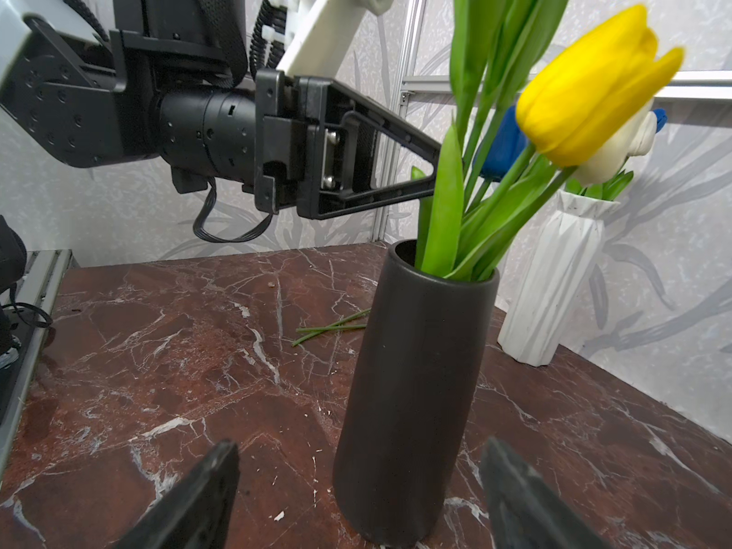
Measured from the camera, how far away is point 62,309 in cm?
42.2

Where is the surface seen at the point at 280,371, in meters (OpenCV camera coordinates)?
(-0.109, 0.115, 0.387)

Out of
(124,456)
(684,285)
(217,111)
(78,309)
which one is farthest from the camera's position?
(684,285)

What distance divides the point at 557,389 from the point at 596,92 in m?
0.449

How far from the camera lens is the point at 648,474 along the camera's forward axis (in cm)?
34.8

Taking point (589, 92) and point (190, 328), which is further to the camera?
point (190, 328)

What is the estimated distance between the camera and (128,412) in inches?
11.92

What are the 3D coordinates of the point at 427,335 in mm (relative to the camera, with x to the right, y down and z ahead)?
(34, 32, 174)

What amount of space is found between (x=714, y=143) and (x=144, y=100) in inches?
25.71

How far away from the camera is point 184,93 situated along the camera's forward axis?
19.8 cm

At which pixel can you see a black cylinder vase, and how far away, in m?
[414,380], 0.184 m

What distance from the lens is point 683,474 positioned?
356 millimetres

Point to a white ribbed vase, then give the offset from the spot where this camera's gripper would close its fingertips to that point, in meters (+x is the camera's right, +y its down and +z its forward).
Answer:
(556,285), offset (0.267, -0.037, 0.343)

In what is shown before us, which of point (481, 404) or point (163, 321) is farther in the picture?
point (163, 321)

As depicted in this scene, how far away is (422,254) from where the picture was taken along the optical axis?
181 mm

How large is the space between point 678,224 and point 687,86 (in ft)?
0.562

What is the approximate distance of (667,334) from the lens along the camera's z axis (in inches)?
19.05

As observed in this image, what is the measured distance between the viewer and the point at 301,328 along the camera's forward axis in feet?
1.548

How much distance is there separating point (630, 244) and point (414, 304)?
20.66 inches
